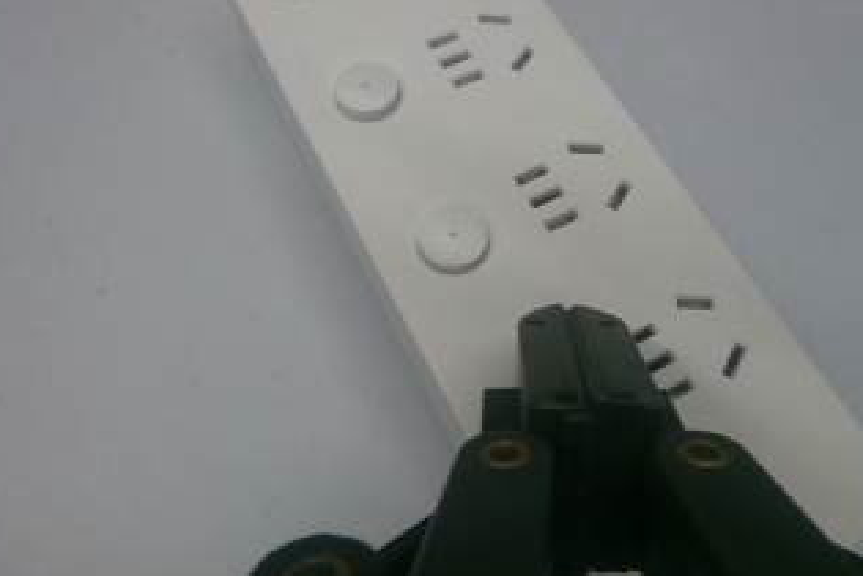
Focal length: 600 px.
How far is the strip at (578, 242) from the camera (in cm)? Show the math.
Real size ≈ 6.9 cm
Endpoints: (416, 363), (672, 174)
Size in the image = √((672 − 416)² + (363 − 174)²) = 318 px
Distance = focal length × real size / size in the image = 600 × 6.9 / 318 = 13.0 cm
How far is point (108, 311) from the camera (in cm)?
14.3
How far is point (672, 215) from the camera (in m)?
0.126
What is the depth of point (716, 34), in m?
0.188
